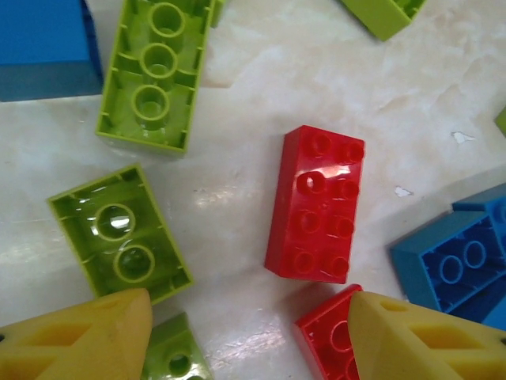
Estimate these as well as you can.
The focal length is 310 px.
<question>To shrink the gap between the blue lego at column 452, row 259 and the red lego at column 317, row 194, which way in the picture should the blue lego at column 452, row 259 be slid, left or right?</question>
<answer>left</answer>
<question>Which side of the blue lego at column 452, row 259 is the red lego at column 317, row 194 not on, right or left?</question>
<answer>right</answer>
